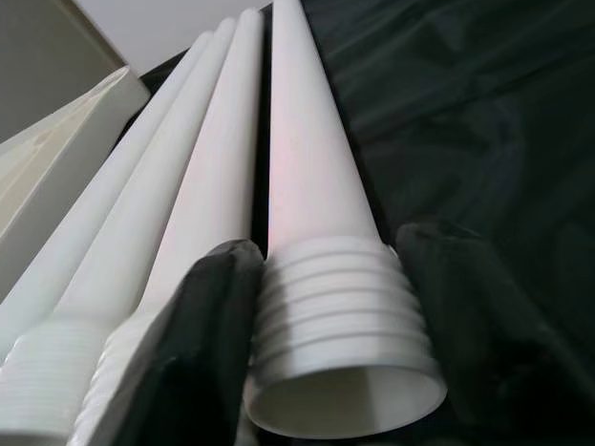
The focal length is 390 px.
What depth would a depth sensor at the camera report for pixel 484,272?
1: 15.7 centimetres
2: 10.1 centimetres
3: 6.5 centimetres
3
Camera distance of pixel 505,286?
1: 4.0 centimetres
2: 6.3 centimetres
2
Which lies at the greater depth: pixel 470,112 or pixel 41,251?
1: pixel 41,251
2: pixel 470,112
2
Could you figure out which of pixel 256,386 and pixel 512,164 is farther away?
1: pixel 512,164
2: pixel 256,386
1
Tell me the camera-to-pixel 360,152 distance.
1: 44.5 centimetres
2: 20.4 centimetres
2
